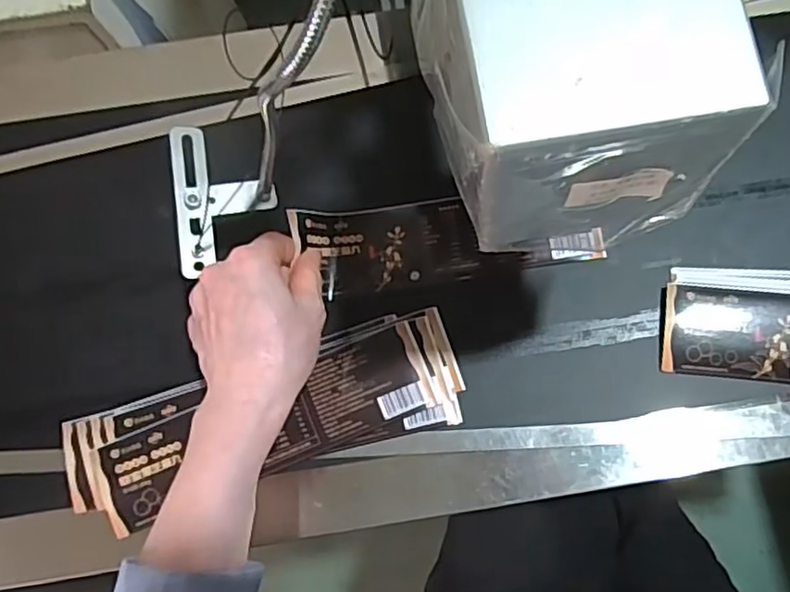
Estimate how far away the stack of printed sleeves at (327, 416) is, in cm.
44.3
